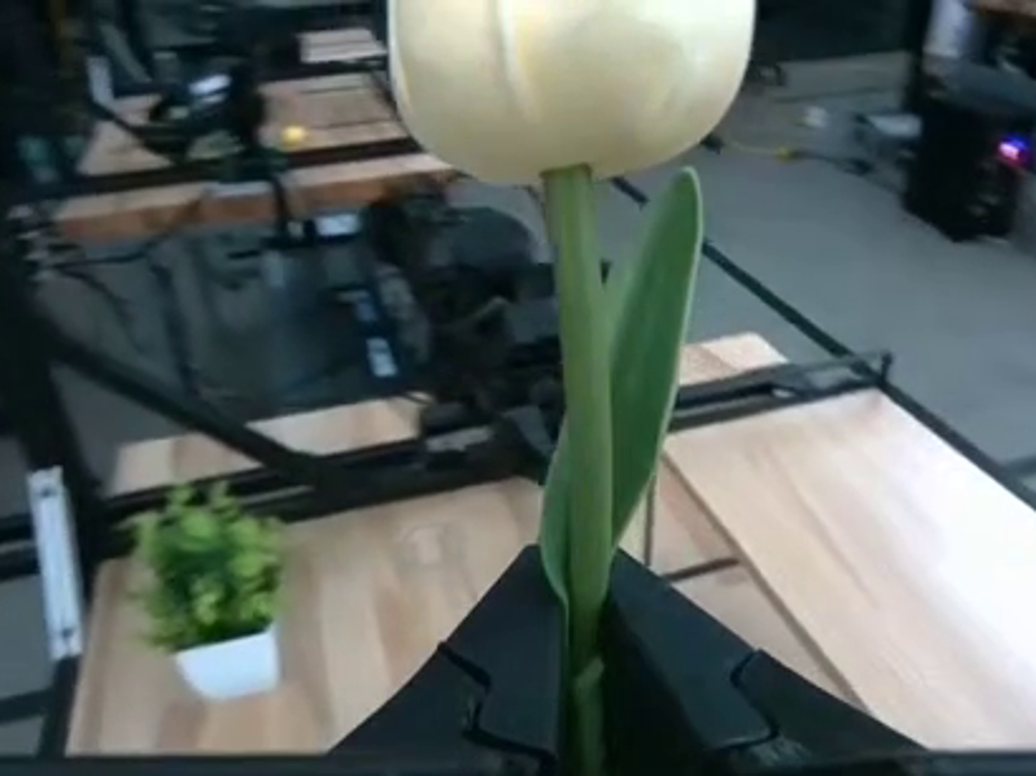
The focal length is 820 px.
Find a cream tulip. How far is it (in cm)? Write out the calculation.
Position in the image: (544, 84)
Edge pixels: (395, 92), (736, 92)
Span in the image = 736 − 395 = 341 px
True span ≈ 3.7 cm
Depth = focal length × true span / span in the image = 820 × 3.7 / 341 = 8.9 cm
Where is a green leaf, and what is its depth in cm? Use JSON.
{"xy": [650, 281], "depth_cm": 10.2}
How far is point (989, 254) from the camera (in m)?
3.184
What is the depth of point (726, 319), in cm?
284.3
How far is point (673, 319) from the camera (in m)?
0.102
